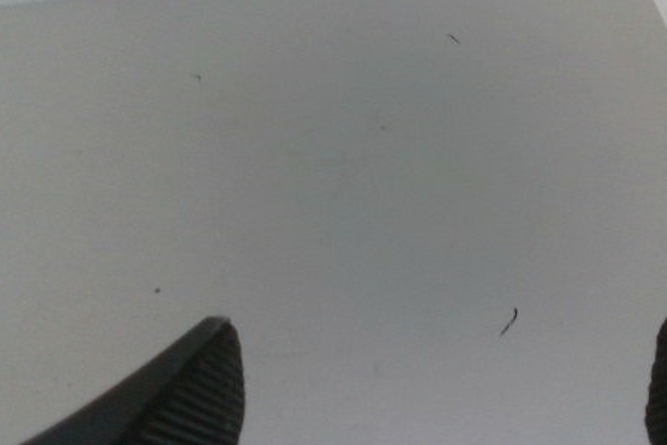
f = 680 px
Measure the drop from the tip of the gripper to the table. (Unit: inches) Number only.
8.2

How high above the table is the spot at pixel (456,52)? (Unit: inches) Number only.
0.0

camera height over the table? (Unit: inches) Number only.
12.5

